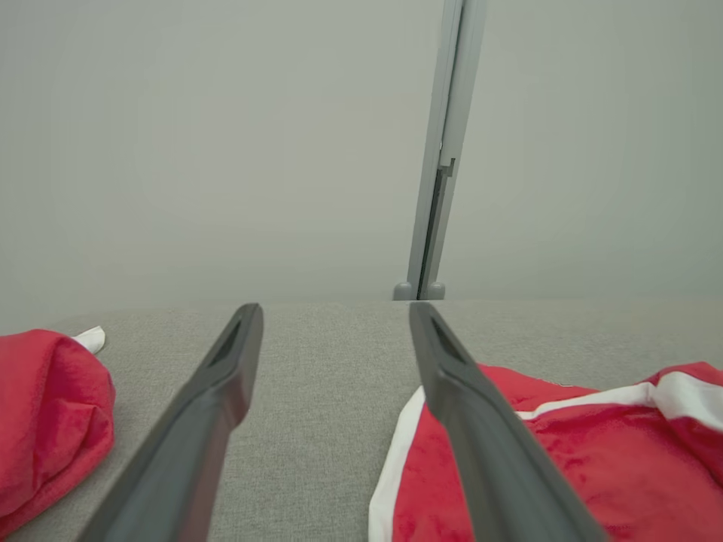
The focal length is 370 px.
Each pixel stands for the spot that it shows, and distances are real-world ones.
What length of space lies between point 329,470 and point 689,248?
3.417ft

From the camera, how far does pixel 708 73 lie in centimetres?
71.2

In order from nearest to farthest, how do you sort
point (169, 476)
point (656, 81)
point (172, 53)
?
point (169, 476), point (172, 53), point (656, 81)

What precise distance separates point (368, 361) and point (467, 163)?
52.2 centimetres

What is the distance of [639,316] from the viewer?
474mm

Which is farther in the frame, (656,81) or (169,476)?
(656,81)

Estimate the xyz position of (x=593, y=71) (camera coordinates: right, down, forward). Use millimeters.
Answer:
(419, -363, 687)

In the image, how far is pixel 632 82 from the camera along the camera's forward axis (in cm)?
70.3

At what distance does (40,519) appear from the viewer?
19.2 cm

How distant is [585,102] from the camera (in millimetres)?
709

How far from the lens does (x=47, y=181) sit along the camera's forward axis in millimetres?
626

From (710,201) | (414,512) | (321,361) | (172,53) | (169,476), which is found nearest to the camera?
(169,476)

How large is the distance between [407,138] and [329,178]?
0.161m

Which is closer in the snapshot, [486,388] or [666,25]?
[486,388]

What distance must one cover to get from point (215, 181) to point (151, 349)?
0.408 m

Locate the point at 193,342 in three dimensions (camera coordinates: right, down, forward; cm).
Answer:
(-17.1, 7.3, 36.5)

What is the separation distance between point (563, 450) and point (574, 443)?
13 millimetres

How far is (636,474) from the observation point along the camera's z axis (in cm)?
20.8

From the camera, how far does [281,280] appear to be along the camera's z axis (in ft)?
2.552

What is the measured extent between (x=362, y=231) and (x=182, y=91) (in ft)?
1.312

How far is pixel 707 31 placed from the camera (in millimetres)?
679

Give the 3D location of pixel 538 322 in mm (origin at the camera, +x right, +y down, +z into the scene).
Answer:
(208, 61, 441)

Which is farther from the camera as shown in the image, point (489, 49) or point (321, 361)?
point (489, 49)
